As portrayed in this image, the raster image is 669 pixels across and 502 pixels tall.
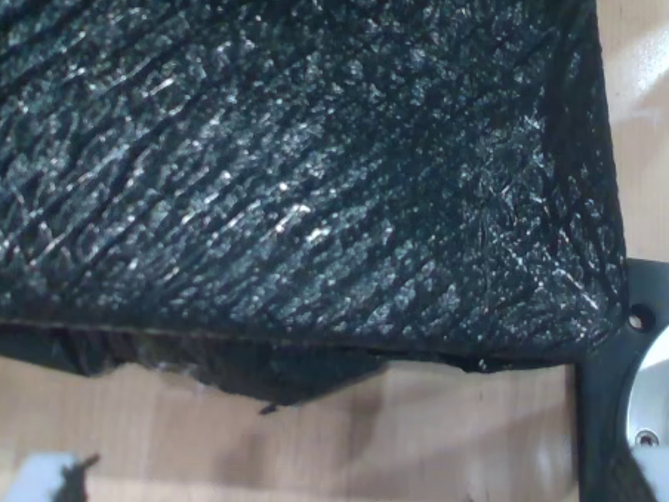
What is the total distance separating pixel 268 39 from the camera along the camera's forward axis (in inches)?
10.05

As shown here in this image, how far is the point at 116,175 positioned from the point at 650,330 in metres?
0.213

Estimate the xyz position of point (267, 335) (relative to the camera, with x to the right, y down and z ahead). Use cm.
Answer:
(-1.7, 2.1, 23.2)

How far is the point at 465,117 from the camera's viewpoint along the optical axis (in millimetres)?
257

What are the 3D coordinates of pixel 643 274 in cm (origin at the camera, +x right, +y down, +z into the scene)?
(12.1, 0.9, 34.9)

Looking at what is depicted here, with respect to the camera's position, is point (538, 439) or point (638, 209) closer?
point (538, 439)

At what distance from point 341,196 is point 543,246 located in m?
0.058

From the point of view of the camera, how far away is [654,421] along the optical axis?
319 millimetres

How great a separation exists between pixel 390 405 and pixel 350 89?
0.125 meters

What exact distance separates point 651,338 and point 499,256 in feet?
0.422

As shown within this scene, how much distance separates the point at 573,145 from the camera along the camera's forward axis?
0.860ft

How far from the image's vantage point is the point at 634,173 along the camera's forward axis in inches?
14.57

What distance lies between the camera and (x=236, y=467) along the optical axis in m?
0.312

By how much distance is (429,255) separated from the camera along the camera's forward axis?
23.9 centimetres

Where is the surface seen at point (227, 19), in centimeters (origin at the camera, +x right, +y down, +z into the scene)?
(-3.0, -6.5, 25.6)

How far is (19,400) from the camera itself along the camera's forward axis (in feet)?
1.022

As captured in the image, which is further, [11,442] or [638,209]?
[638,209]

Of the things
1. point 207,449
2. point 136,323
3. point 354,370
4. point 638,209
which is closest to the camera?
point 136,323

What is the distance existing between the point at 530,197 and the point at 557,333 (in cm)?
3.9

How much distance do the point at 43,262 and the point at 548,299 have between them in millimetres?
130

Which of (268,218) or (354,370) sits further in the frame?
(354,370)

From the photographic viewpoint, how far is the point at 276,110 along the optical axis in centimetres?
24.7

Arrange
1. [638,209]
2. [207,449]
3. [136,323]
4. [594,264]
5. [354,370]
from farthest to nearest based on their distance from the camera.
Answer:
[638,209]
[207,449]
[354,370]
[594,264]
[136,323]
